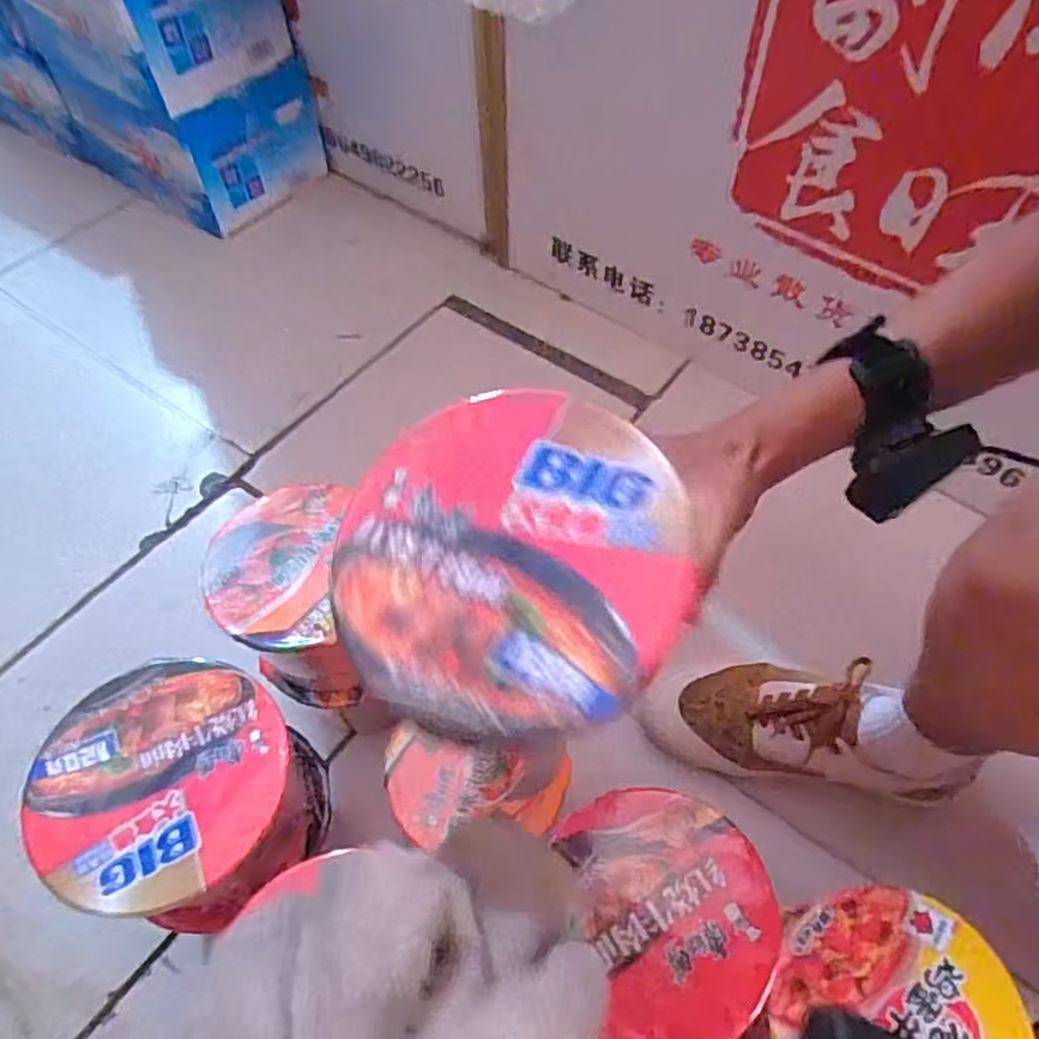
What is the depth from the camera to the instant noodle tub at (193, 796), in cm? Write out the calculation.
Edges: (20, 802), (329, 802)
Actual span across the line of sight: about 20.0 cm
Span in the image = 329 - 20 = 309 px
Focal length: about 740 px
Distance = focal length * actual span / span in the image = 740 * 20.0 / 309 = 47.9 cm
